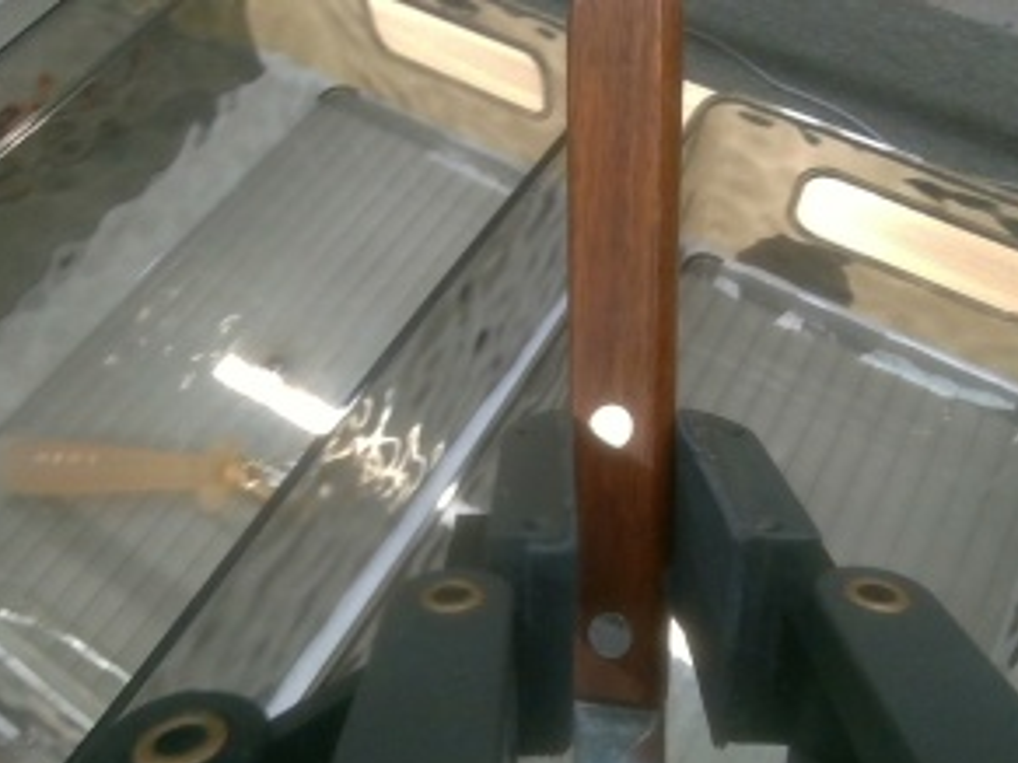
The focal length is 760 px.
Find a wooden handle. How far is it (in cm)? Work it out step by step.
Pixel: (645, 106)
Edges: (571, 353), (673, 353)
Span in pixels = 673 - 571 = 102 px
Actual span ≈ 1.1 cm
Depth = focal length * actual span / span in pixels = 760 * 1.1 / 102 = 8.2 cm
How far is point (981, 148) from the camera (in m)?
1.18
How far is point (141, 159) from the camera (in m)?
0.29
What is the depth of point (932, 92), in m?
1.23
